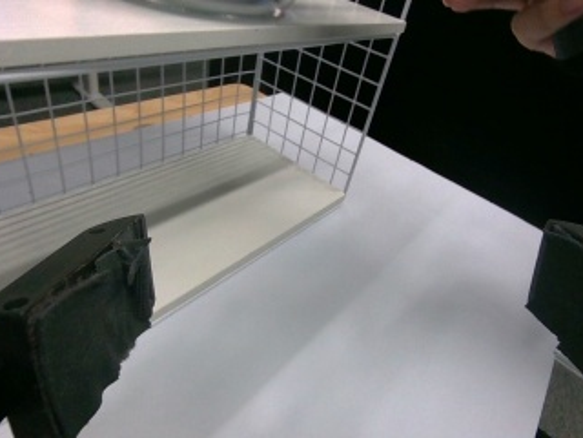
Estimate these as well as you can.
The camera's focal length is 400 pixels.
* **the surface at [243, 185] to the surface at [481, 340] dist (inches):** 10.6
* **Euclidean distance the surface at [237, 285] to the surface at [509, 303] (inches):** 10.4
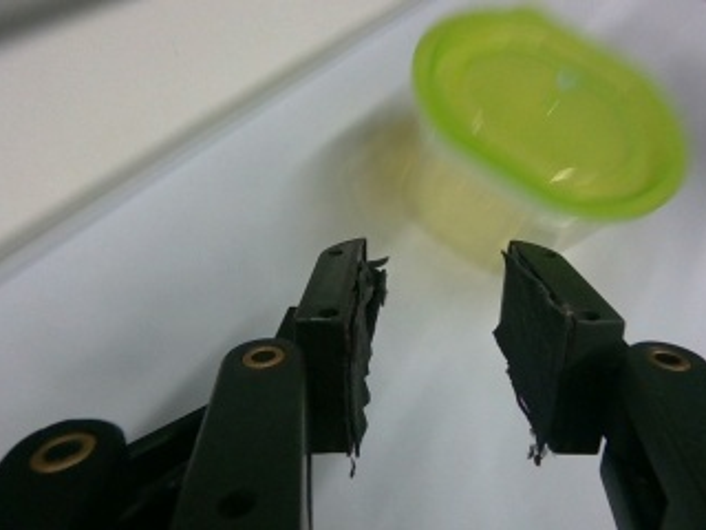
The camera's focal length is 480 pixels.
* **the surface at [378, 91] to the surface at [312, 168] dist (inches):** 2.6
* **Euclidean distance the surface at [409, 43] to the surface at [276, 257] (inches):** 6.5
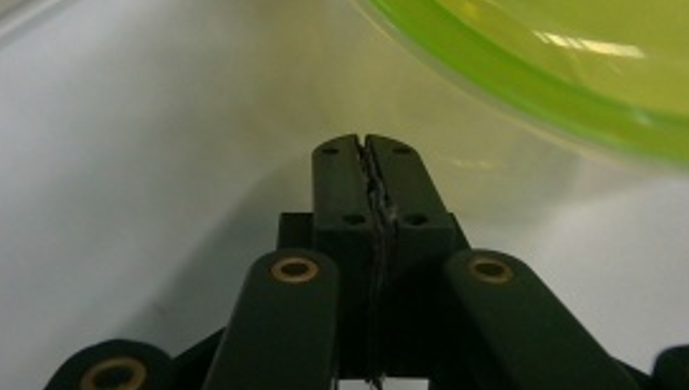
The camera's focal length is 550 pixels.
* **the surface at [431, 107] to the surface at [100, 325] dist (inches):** 3.5
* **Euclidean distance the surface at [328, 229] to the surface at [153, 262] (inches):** 2.1
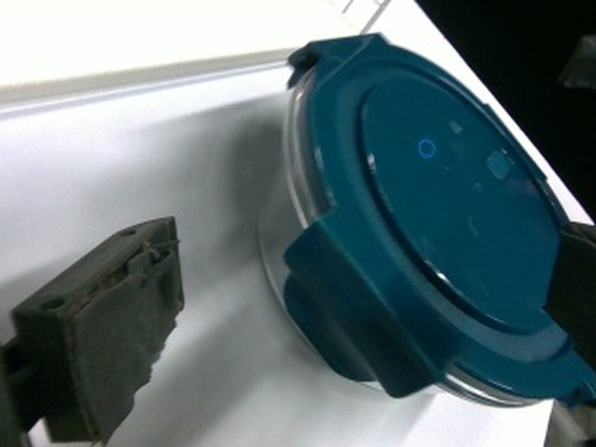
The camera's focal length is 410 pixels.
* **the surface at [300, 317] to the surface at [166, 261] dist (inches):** 2.8
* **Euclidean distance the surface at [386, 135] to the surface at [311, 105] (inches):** 1.2
